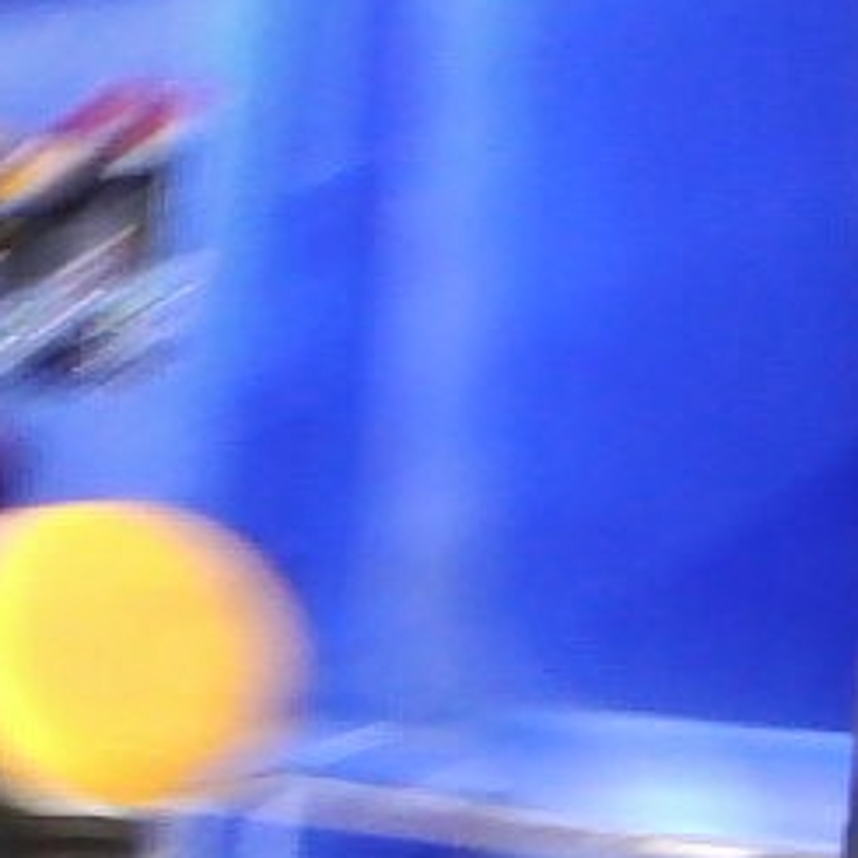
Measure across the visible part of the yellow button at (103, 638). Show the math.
True size ≈ 3.2 cm
Edges: (103, 506), (103, 803)
Size in the image = 803 - 506 = 297 px
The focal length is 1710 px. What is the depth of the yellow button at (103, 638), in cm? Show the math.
Distance = focal length * true size / size in the image = 1710 * 3.2 / 297 = 18.4 cm
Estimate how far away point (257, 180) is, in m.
0.290
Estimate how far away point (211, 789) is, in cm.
18.0
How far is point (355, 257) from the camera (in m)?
0.304
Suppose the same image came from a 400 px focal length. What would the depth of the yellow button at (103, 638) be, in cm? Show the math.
Distance = focal length * true size / size in the image = 400 * 3.2 / 297 = 4.3 cm
